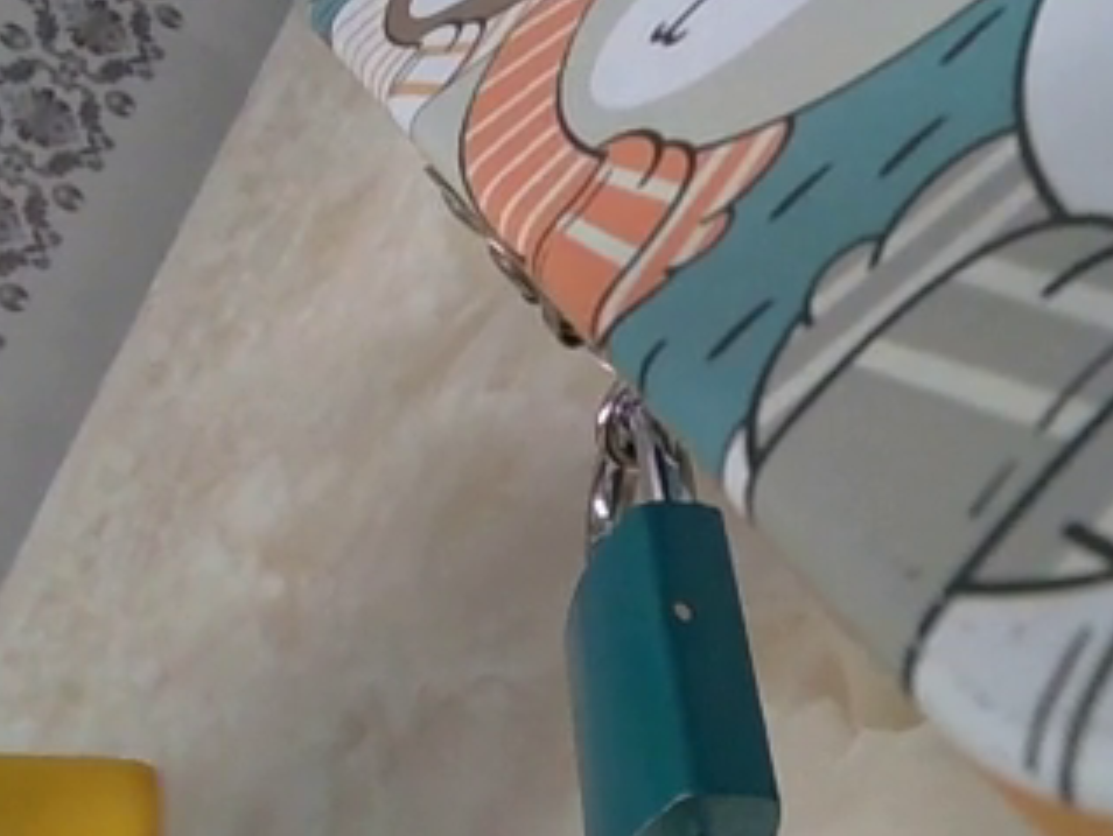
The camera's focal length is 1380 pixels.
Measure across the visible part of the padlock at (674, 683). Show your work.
Real size ≈ 1.4 cm
Opposite edges: (572, 694), (753, 675)
Size in pixels = √((753 - 572)² + (694 - 675)²) = 182 px
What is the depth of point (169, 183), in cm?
71.7
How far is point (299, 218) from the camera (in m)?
0.49
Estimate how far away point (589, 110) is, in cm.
8.4
